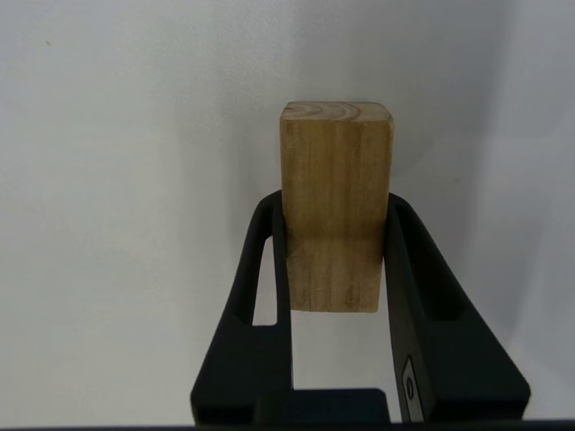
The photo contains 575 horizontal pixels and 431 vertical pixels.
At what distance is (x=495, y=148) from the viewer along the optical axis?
4.80 inches

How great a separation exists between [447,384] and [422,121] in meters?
0.084

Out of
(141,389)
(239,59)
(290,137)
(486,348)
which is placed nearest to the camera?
(486,348)

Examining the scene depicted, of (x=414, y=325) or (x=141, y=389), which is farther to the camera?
(x=141, y=389)

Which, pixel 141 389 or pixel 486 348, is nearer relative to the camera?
pixel 486 348

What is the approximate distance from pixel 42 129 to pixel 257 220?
0.086 m

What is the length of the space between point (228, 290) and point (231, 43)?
90mm

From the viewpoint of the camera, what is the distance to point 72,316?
0.169m

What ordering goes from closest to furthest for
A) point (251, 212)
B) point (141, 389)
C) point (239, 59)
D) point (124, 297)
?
point (239, 59)
point (251, 212)
point (124, 297)
point (141, 389)

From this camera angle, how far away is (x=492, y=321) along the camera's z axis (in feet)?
0.488

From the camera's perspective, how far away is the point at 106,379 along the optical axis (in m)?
0.183

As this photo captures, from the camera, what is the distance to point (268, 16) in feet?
0.375

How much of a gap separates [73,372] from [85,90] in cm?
13.1

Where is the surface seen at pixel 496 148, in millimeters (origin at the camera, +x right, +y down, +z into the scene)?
(68, -22, 122)

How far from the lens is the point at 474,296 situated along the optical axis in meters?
0.145

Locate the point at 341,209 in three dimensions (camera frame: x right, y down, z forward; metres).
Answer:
(0.015, -0.001, 0.103)

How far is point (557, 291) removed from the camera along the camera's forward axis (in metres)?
0.141

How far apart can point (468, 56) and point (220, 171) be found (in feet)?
0.283

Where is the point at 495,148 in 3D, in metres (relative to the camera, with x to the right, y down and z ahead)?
(0.068, -0.022, 0.122)

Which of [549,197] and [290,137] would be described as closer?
[290,137]

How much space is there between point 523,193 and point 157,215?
5.10 inches

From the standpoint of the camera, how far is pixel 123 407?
190 millimetres

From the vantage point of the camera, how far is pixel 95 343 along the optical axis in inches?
6.86
